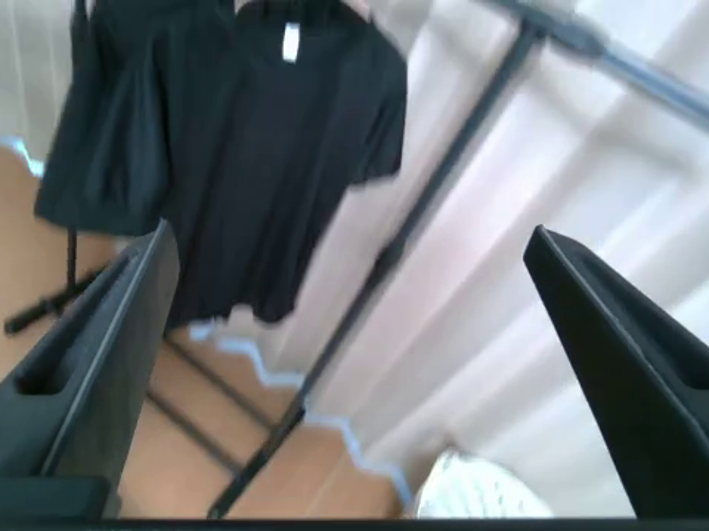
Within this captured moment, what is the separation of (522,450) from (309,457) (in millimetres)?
581

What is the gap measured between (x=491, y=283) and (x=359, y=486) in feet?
2.579

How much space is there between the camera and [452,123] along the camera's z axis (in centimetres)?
86.6

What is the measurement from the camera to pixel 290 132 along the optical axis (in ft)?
2.754

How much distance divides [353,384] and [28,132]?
135.8 centimetres

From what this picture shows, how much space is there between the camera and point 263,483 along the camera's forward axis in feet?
4.130

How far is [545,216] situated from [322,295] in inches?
23.05

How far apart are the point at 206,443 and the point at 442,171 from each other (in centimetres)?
96.6

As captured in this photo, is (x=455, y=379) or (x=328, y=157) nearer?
(x=328, y=157)

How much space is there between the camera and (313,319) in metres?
1.307

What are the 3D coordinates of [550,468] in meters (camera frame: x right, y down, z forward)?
(0.464, 0.484, 1.170)

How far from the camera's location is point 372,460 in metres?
1.479

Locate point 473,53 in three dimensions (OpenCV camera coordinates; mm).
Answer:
(195, -350, 799)

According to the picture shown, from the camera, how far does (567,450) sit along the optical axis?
1112 mm

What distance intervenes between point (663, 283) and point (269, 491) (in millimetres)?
1022

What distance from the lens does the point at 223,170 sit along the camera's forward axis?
0.861m

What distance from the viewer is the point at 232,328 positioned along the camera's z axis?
4.904ft

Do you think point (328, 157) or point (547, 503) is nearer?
point (328, 157)

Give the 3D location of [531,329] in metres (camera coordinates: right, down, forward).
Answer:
(0.350, 0.128, 0.981)

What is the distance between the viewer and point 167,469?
1.150 metres

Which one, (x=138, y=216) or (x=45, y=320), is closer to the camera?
(x=138, y=216)
